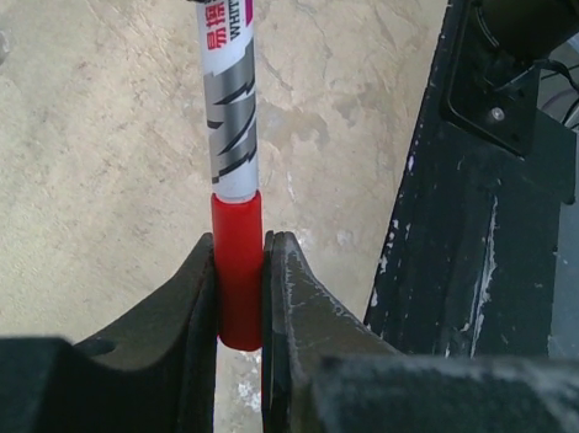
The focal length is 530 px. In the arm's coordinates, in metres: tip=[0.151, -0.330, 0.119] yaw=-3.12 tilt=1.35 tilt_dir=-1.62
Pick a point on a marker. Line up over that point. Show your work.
Marker: pixel (224, 14)
Where the gripper would land: (181, 313)
Gap right in the image ≈ -0.028 m (as if seen from straight overhead; perspective puts the point's pixel right of the landing spot)
Gap up in the image ≈ 0.015 m
Image right, in the arm's axes = (cos(yaw), sin(yaw)) = (cos(-3.12), sin(-3.12)) = (-1.000, -0.022)
Image up, in the arm's axes = (-sin(yaw), cos(yaw)) = (0.022, -1.000)
Move = gap right × image right + gap up × image up = -0.028 × (-1.000, -0.022) + 0.015 × (0.022, -1.000) = (0.028, -0.014) m
Target = tip + move = (0.151, -0.330) + (0.028, -0.014) = (0.179, -0.344) m
Distance to move = √(0.028² + (-0.014)²) = 0.031 m
Lined up before moving (within 0.02 m)? 0.031 ≥ 0.02, so no
